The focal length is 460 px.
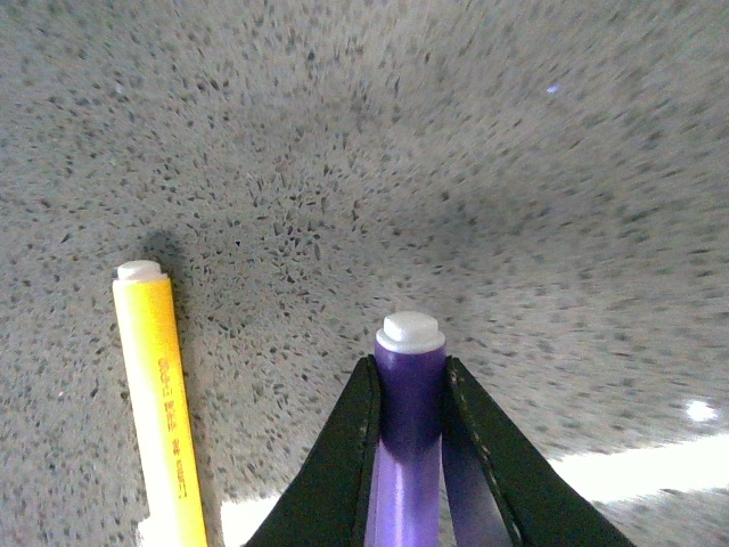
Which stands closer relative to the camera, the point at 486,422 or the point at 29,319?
the point at 486,422

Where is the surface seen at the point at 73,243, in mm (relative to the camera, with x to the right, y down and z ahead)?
(-93, -12, 145)

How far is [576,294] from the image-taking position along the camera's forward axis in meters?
0.126

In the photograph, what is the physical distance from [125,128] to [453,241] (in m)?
0.105

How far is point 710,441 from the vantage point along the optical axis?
0.413 feet

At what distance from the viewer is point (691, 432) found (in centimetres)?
12.6

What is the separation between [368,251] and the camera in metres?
0.132

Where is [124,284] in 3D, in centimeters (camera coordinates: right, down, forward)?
(-6.8, 0.1, 12.8)

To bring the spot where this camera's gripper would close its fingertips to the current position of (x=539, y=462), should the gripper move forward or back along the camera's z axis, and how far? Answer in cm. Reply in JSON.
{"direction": "back", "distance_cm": 3.3}

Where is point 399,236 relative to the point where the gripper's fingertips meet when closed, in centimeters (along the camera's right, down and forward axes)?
(0.1, -3.4, 2.9)

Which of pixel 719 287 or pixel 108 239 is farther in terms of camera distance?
pixel 108 239

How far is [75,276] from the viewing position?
14.6cm

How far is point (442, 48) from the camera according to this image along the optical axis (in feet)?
0.406

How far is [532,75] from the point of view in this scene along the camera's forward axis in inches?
4.78

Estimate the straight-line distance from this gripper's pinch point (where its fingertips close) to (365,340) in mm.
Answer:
35

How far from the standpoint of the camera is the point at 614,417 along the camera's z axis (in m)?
0.129

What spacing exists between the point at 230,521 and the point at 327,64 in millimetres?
145

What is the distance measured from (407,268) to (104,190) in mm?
97

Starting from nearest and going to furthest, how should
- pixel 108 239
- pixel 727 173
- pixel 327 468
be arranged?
pixel 327 468 < pixel 727 173 < pixel 108 239

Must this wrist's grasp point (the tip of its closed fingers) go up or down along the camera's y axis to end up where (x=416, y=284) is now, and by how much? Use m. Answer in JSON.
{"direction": "up", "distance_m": 0.020}

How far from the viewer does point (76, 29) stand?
137mm

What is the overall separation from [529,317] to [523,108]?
57mm

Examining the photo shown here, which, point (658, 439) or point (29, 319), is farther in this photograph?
point (29, 319)

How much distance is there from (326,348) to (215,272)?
0.041 meters

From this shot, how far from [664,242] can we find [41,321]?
19.2 cm

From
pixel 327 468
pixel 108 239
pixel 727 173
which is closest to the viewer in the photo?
pixel 327 468

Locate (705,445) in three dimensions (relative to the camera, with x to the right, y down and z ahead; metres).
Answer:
(0.096, 0.046, 0.126)
